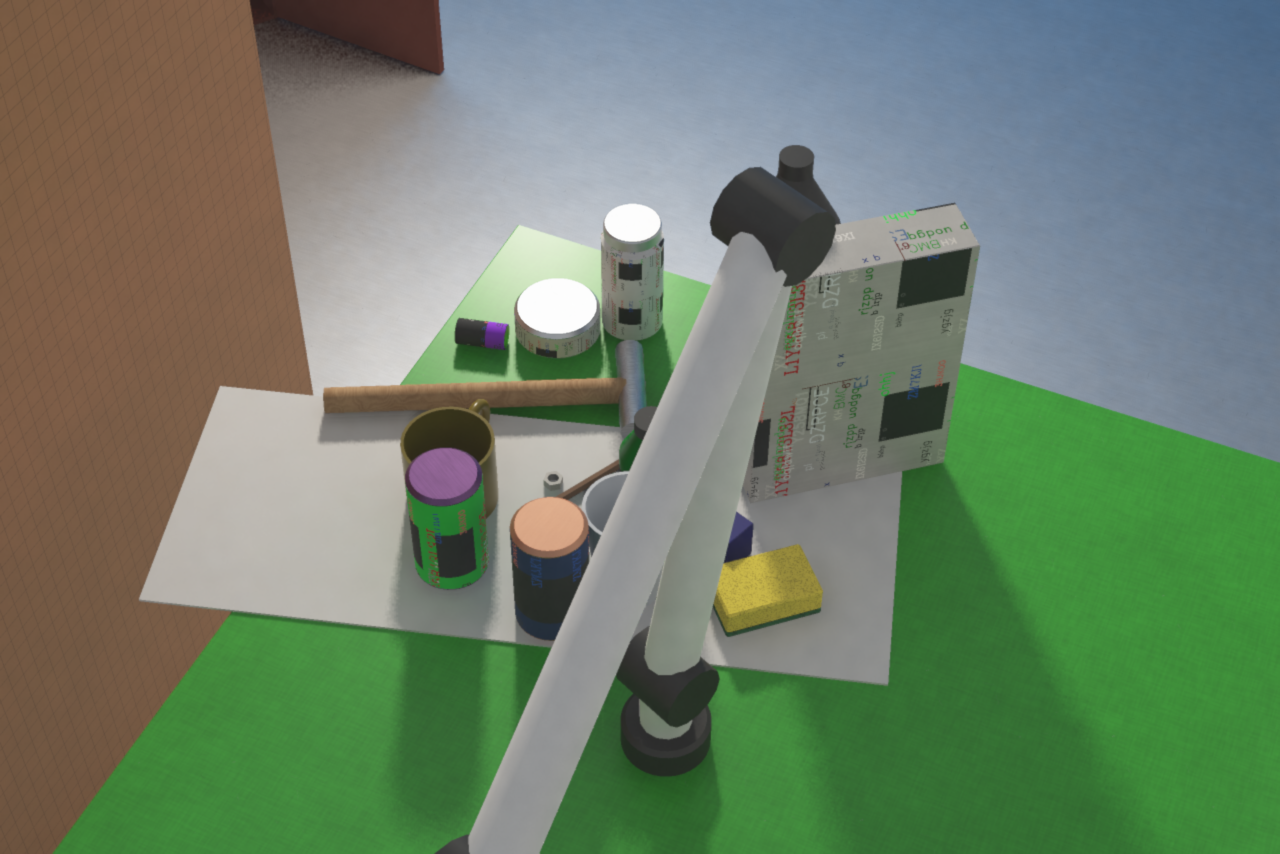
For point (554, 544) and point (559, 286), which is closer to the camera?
point (554, 544)

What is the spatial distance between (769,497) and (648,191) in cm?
145.0

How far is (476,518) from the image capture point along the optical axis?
176.5cm

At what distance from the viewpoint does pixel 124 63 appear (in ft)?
6.353

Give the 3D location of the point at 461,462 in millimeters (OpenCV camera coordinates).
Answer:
(-153, 30, 1759)

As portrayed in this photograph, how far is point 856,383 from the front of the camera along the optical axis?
1808 mm

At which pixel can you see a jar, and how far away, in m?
(632, 272), 1.961 m

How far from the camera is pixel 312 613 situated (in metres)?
1.801

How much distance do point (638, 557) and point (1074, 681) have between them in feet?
2.026

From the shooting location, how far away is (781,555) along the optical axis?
1808 millimetres

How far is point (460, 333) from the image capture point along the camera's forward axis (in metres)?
2.013

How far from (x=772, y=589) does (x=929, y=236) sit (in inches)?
13.07

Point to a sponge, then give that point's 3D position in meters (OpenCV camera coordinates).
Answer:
(766, 590), at (0.110, 0.142, 1.782)

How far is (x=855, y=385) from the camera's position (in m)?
1.809

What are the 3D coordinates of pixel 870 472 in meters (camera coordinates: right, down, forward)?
(0.214, 0.042, 1.905)

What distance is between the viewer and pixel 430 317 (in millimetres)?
3071

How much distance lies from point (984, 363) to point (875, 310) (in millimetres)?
1302

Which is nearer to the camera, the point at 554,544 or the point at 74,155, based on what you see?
the point at 554,544

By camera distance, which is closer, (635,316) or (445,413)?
(445,413)
